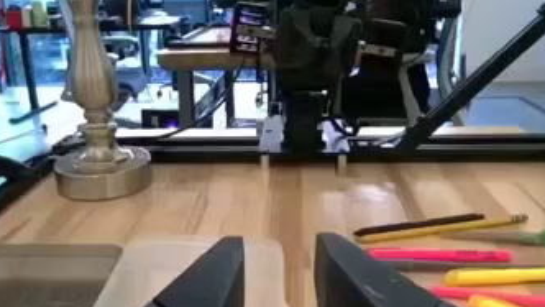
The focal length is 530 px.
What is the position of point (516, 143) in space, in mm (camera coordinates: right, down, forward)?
(350, -14, 792)

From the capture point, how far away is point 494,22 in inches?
163.12

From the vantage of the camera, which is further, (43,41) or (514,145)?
(43,41)

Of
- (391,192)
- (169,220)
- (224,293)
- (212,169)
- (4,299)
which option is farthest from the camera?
(212,169)

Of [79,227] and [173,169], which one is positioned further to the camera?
[173,169]

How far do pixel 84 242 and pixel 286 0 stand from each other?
357 mm

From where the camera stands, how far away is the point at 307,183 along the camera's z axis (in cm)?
68.3

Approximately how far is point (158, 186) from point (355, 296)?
62.2 centimetres

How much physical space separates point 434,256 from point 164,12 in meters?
4.020

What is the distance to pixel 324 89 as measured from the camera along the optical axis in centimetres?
74.6

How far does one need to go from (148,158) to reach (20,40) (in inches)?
168.12

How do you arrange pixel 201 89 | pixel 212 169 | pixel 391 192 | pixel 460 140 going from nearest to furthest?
pixel 391 192 < pixel 212 169 < pixel 460 140 < pixel 201 89

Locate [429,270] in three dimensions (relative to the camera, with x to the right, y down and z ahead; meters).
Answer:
(0.137, 0.103, 0.475)

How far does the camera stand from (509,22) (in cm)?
414.2

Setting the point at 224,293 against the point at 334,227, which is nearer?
the point at 224,293

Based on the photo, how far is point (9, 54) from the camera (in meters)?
4.488

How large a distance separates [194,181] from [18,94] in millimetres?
4435

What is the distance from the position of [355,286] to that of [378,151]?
0.699 m

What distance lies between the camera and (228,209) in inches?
23.86

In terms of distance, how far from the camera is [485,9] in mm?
4121

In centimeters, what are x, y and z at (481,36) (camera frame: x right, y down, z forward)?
(158.3, -88.4, 418.4)

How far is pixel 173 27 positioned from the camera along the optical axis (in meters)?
3.953

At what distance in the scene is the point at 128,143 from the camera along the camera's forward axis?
818mm
